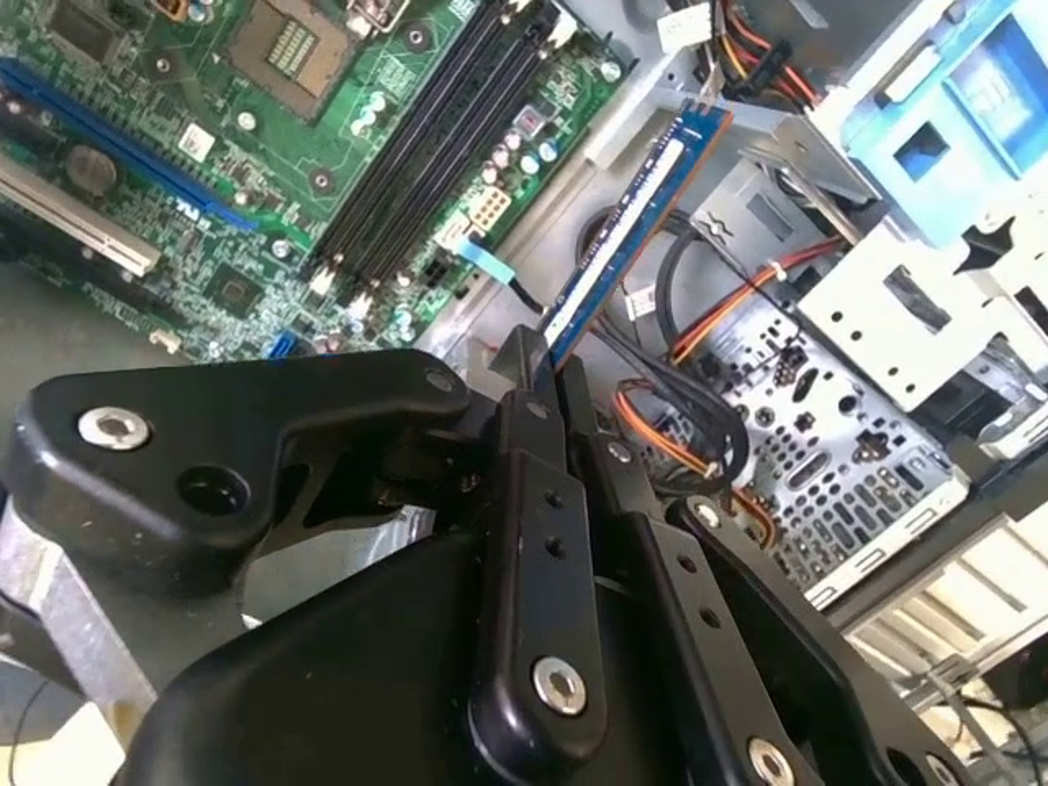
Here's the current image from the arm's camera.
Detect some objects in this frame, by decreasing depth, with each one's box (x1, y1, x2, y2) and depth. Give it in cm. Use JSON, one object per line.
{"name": "orange and black cable", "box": [614, 380, 778, 549], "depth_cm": 33.4}
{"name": "orange and black cable", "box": [671, 237, 840, 365], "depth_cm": 30.4}
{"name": "green computer motherboard", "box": [0, 0, 622, 362], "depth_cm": 29.3}
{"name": "orange and black cable", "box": [722, 0, 819, 105], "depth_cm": 26.5}
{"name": "light blue plastic bracket", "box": [842, 0, 1048, 247], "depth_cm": 15.9}

